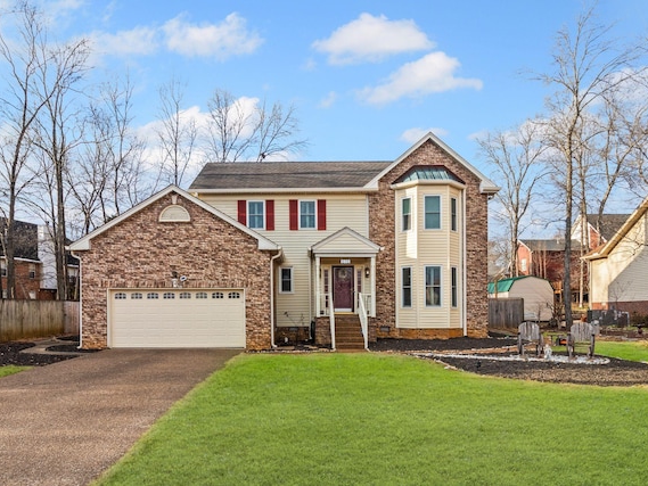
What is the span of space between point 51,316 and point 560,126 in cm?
2587

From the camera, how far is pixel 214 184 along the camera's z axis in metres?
22.8

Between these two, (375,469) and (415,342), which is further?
(415,342)

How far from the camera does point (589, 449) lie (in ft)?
21.9

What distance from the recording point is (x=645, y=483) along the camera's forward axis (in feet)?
18.5

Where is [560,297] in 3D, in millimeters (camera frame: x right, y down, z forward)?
(18829, 4346, 46464)

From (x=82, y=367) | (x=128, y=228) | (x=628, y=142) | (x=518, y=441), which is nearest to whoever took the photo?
(x=518, y=441)

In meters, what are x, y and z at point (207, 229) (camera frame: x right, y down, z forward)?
(-3.66, -0.43, 18.27)

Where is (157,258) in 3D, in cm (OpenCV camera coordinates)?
(-523, 50, 1820)

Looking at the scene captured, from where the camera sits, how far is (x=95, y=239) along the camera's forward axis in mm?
18221

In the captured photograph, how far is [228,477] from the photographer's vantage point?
5738 mm

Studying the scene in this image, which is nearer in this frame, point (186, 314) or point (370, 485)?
point (370, 485)

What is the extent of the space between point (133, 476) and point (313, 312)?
1632cm

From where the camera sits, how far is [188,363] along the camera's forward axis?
47.1ft

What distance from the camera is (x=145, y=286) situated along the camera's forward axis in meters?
18.1

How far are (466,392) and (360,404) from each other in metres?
2.09

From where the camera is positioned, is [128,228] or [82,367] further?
[128,228]

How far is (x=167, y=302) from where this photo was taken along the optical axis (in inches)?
724

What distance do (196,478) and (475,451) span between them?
121 inches

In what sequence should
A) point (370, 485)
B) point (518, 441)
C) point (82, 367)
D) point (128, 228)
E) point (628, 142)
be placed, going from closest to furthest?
point (370, 485)
point (518, 441)
point (82, 367)
point (128, 228)
point (628, 142)

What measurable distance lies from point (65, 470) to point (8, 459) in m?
0.98

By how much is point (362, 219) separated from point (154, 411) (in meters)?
14.8

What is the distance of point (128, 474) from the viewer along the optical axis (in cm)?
590
